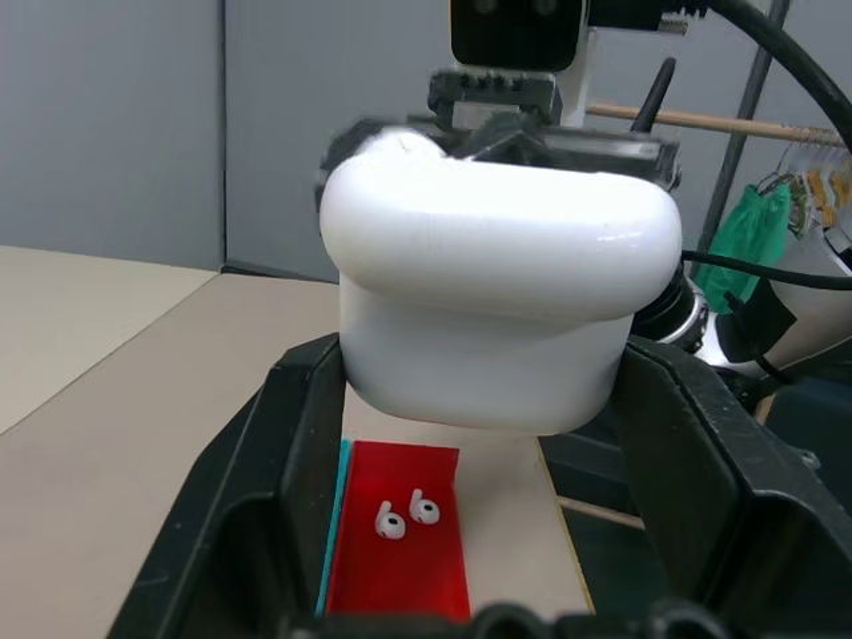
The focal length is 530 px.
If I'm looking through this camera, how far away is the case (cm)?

~7.4 cm

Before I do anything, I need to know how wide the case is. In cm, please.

~4.8 cm

